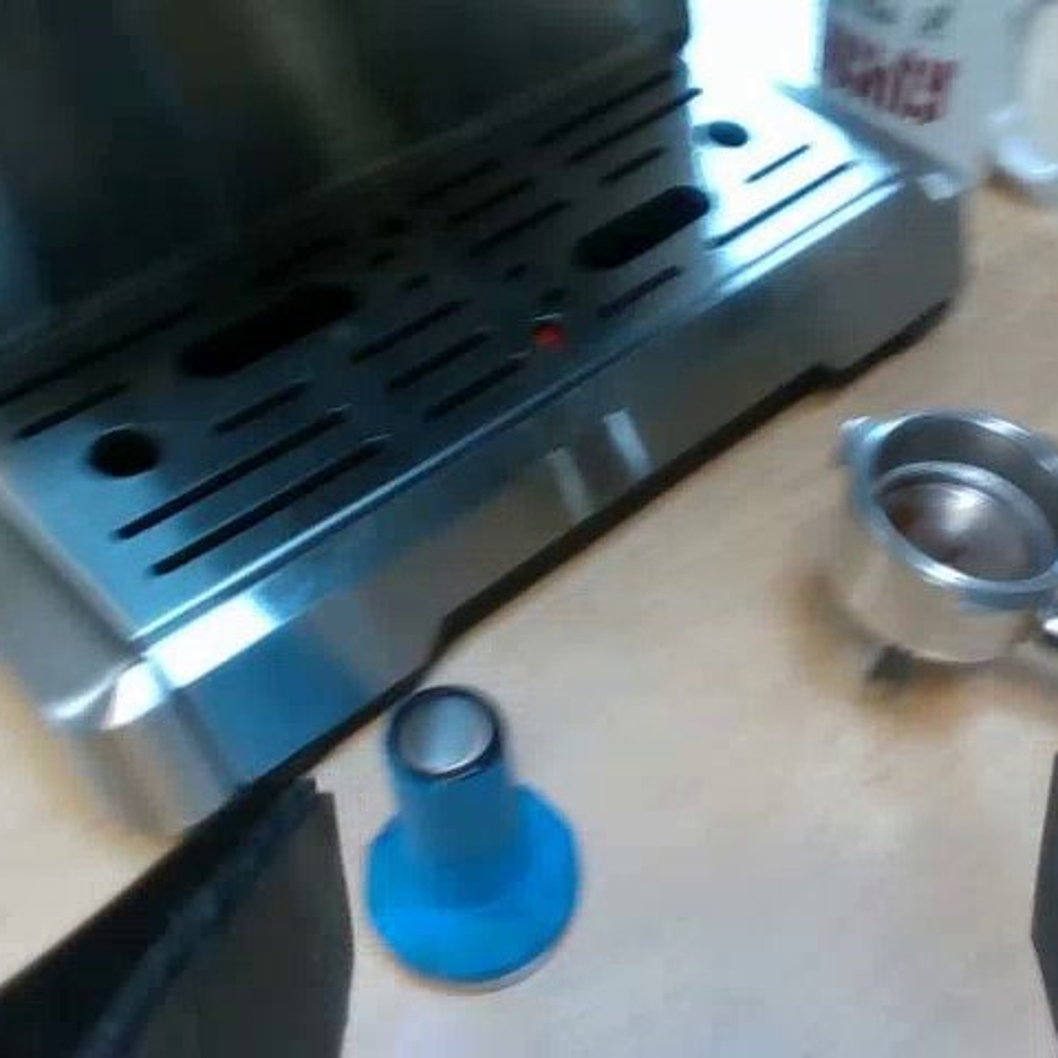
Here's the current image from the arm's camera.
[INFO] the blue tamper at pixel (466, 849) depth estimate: 28.1 cm
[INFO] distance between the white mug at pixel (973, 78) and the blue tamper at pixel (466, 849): 34.7 cm
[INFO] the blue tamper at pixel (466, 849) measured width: 4.7 cm
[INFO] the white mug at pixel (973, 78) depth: 48.5 cm
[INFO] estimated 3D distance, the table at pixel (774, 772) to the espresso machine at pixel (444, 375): 13.7 cm
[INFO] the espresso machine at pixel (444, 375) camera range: 36.0 cm
